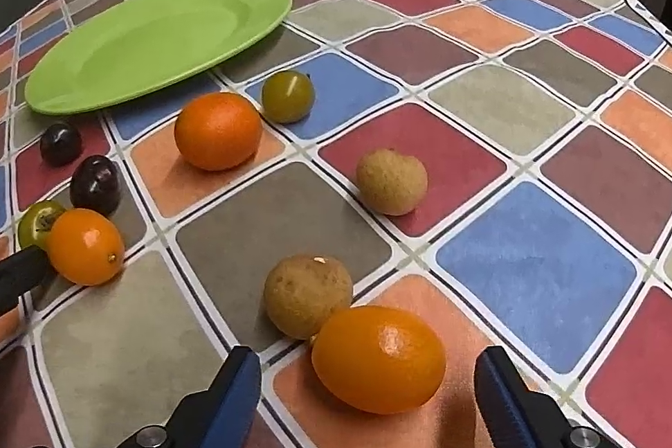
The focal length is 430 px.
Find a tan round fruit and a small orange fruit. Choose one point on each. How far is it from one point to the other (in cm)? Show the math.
Tan round fruit: at (306, 295), depth ≈ 12.6 cm
Small orange fruit: at (379, 358), depth ≈ 11.1 cm
Offset across the image ≈ 2.6 cm
Depth offset = 12.6 − 11.1 = 1.5 cm
Straight-line distance = √(offset across the image² + depth offset²) = √(2.6² + 1.5²) = 3.0 cm
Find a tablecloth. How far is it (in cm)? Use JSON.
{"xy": [533, 259], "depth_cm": 16.2}
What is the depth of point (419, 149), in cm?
20.0
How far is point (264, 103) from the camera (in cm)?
20.3
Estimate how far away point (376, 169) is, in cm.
16.0
